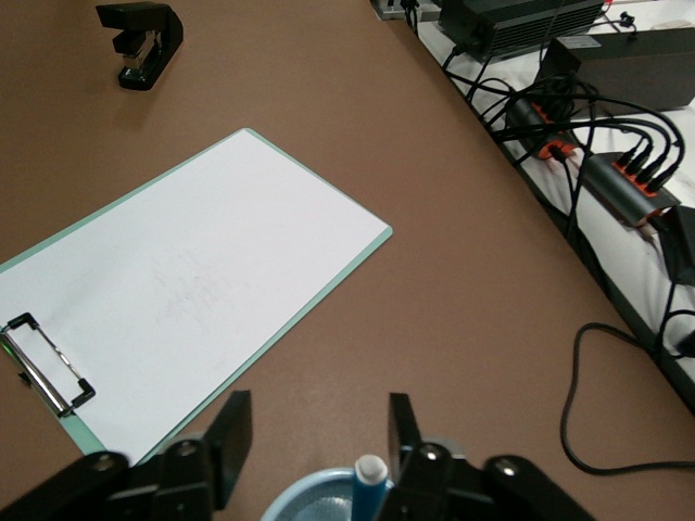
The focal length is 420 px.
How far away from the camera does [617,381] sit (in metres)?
0.352

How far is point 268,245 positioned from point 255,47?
0.355 m

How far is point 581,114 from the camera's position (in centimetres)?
55.2

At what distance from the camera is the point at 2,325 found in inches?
12.88

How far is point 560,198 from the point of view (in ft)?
1.584

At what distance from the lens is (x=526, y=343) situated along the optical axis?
1.198 feet

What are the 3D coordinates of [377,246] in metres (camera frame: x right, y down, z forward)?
(0.026, -0.015, 0.409)

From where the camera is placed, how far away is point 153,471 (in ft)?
0.371

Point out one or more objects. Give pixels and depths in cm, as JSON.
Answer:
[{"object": "blue marker", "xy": [367, 484], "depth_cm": 18.6}]

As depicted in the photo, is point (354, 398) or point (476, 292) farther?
point (476, 292)

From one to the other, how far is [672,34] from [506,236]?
420 millimetres

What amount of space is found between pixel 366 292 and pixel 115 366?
21.0cm

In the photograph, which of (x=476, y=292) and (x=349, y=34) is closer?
(x=476, y=292)

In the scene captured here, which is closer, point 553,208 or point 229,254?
point 229,254

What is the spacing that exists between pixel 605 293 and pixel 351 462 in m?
0.299

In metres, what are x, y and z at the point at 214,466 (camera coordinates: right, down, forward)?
(-0.038, 0.057, 0.117)

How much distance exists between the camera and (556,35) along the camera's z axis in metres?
0.665

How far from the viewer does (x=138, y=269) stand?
369 millimetres
